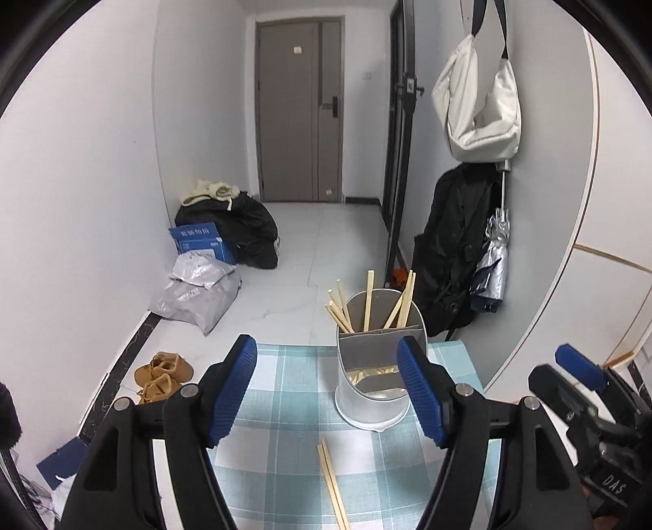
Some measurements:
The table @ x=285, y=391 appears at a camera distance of 14.6 in.
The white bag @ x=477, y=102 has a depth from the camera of 14.1 in.
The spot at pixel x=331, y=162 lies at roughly 89.5 in from the camera.
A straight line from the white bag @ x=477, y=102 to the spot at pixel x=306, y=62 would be 84.5 in long.
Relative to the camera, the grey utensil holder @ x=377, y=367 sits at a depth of 12.0 in.
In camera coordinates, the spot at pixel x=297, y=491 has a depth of 9.2 in.
